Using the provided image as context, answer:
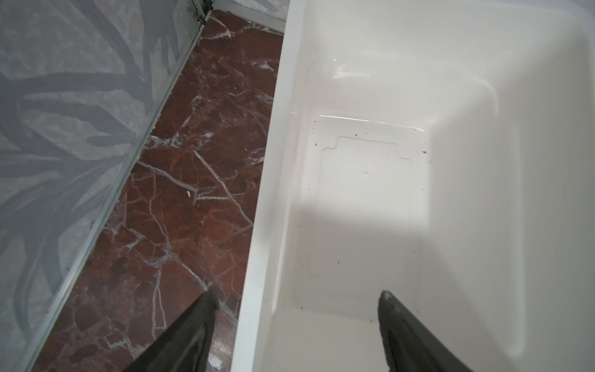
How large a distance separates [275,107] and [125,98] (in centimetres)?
33.5

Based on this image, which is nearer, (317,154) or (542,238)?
(542,238)

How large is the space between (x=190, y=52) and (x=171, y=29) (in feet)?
0.223

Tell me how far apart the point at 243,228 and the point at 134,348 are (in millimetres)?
208

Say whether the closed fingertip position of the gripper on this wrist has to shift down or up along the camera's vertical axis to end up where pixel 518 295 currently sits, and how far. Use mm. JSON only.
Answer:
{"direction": "down", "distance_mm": 37}

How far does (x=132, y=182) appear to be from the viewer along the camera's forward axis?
32.0cm

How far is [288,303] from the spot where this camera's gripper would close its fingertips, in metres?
0.216

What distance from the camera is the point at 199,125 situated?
0.333m

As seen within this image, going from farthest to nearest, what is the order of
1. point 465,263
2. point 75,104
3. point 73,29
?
point 75,104 > point 73,29 > point 465,263

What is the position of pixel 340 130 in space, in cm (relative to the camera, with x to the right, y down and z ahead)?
(6.9, -8.0, 32.5)

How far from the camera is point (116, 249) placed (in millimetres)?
305

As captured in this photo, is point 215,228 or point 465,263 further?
point 215,228

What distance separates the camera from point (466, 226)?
9.39 inches

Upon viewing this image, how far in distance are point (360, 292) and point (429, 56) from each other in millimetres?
273

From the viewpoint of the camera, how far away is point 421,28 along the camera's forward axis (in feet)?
0.605

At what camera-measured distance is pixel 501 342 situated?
18.4cm

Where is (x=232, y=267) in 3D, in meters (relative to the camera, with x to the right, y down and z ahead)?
(-0.091, 0.110, 0.299)

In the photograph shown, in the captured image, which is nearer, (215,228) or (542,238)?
(542,238)

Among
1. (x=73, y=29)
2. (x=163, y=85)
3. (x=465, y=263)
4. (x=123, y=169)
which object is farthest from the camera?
(x=163, y=85)

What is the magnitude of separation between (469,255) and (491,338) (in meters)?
0.072

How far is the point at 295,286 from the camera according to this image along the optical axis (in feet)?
0.953

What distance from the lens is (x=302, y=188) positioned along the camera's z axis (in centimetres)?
31.2

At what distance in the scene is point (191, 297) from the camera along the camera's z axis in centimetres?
29.4

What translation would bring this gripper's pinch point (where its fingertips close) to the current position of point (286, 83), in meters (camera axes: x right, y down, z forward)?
(-0.007, -0.120, 0.058)

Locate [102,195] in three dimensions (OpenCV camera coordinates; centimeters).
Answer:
(-33.6, 1.7, 36.2)

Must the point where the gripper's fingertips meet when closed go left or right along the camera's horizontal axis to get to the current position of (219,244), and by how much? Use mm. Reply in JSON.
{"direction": "left", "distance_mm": 111}

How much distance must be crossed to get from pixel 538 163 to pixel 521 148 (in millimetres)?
21
